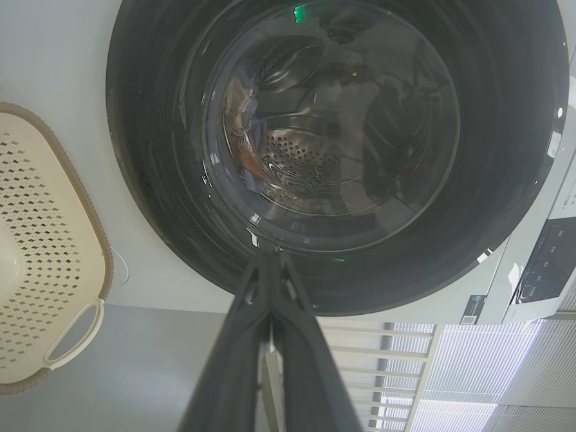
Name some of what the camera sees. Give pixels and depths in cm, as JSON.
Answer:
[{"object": "door", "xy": [157, 191], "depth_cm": 38.9}]

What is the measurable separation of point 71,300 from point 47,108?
265 millimetres

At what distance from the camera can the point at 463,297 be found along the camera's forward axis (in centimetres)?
46.5

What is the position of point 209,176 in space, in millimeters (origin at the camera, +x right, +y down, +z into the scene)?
(-105, -52, 417)

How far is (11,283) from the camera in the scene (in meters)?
0.437

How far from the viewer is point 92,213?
42.8 cm

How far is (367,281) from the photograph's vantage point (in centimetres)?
42.8

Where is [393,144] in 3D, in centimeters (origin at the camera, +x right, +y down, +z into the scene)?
(13.0, -8.7, 38.5)

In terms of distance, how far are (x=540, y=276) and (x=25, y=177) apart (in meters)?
0.711

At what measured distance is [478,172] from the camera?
333 mm

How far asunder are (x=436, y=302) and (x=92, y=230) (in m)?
0.514

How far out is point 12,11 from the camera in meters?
0.320

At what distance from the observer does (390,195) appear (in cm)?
40.4

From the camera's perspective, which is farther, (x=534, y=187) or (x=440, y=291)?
(x=440, y=291)

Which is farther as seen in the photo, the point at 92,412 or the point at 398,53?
the point at 92,412

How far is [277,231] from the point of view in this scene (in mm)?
449

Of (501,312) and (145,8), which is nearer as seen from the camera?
(145,8)

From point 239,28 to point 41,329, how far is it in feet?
1.477
